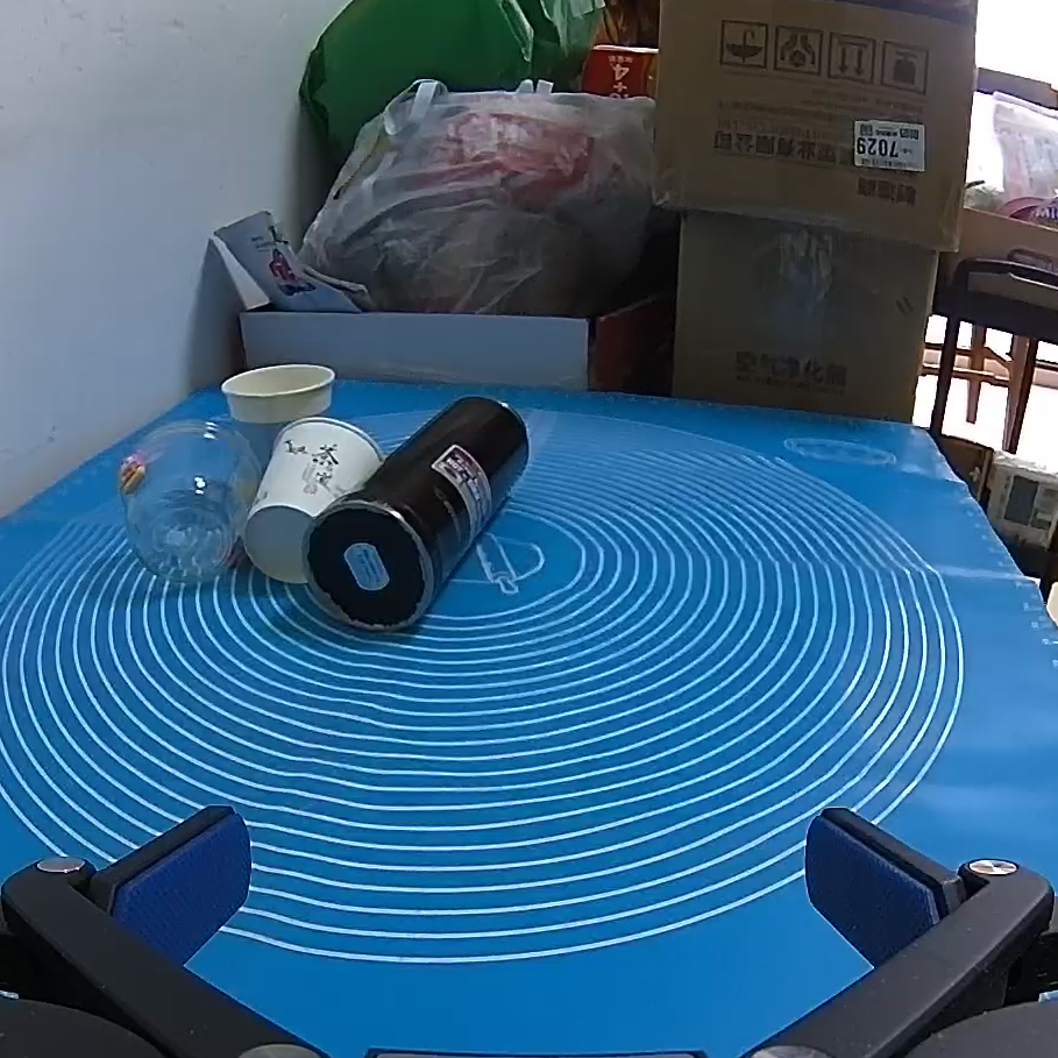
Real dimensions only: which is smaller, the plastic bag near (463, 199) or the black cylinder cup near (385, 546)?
black cylinder cup
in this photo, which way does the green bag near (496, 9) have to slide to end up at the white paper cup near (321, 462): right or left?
left
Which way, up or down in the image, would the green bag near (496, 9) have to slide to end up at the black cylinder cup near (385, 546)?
down
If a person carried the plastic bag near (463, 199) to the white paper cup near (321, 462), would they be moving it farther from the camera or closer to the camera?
closer
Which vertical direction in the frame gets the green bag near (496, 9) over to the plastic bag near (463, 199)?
down
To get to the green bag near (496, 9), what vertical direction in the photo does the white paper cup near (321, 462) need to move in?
up
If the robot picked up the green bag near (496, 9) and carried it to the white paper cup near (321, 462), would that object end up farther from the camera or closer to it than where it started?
closer
